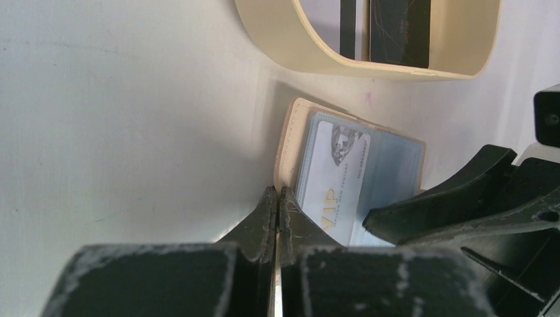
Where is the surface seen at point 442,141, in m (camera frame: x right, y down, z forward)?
(0.147, -0.016, 0.258)

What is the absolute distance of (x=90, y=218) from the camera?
0.337ft

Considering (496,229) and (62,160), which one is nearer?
(62,160)

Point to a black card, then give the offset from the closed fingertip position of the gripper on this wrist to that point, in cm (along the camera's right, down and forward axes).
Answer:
(399, 30), offset (8.2, -10.6, 4.2)

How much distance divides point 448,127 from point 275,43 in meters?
0.212

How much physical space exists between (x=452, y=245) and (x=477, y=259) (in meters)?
0.018

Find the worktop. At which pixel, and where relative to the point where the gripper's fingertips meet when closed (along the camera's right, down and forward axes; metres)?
[132, 99], offset (-0.054, -0.040, -0.045)

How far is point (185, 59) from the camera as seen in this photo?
0.113 meters

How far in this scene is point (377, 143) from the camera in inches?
7.28

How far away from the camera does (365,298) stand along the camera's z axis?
0.030 m

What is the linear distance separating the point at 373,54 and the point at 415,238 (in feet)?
0.376

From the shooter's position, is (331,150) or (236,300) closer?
(236,300)

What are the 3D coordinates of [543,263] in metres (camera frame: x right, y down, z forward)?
(0.148, 0.058, 0.159)

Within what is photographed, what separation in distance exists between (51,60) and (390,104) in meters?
0.188

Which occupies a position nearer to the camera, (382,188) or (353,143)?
(353,143)

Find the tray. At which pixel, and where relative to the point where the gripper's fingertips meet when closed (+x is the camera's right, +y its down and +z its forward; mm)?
(278, 46), offset (0, -65, -30)

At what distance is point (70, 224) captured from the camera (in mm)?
99

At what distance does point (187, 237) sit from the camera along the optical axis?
126 mm

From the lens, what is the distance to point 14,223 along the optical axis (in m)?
0.090

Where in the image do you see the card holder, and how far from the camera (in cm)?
(289,142), 14.3 cm

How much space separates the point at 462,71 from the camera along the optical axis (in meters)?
0.199
